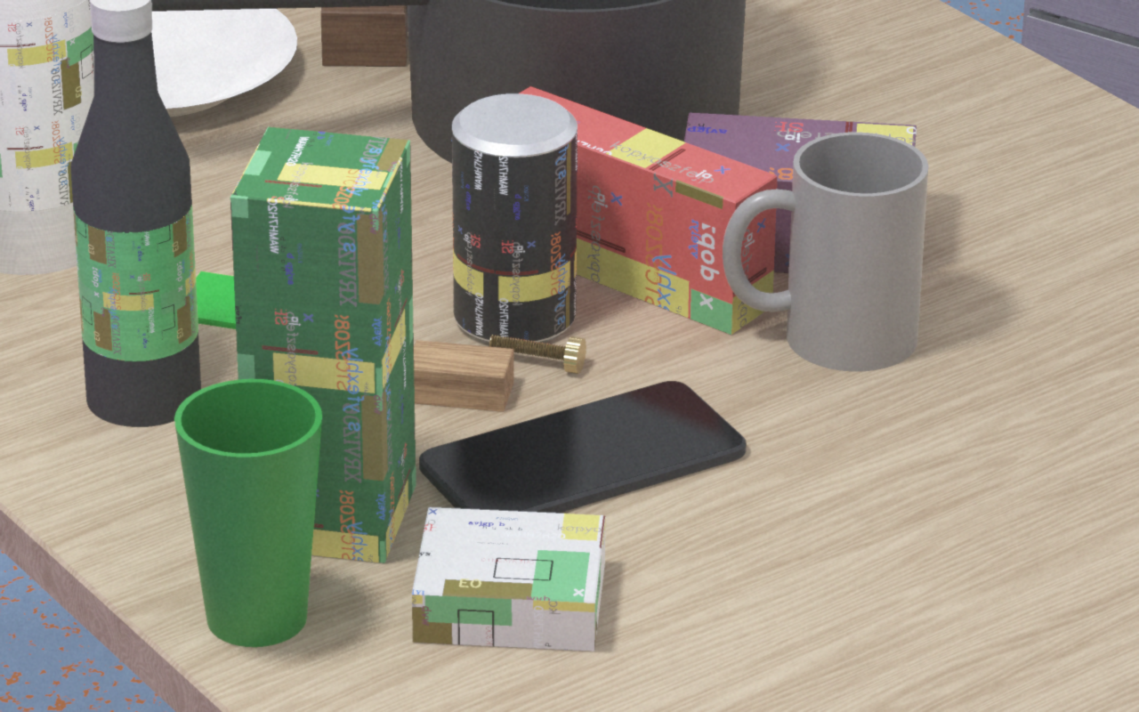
**Question:** Give your best guess for how wide the mug at pixel 845,251 is. Use m.
**Answer:** 0.10 m.

**Question:** How far does the bolt at pixel 544,350 sit from the mug at pixel 845,251? Use m.
**Answer:** 0.17 m.

**Question:** Can you estimate how long the can is? Use m.
**Answer:** 0.13 m.

**Question:** Is the width of the can above 0.03 m? True or false?
**Answer:** True.

**Question:** what depth is the phone at
Use m.
**Answer:** 1.98 m.

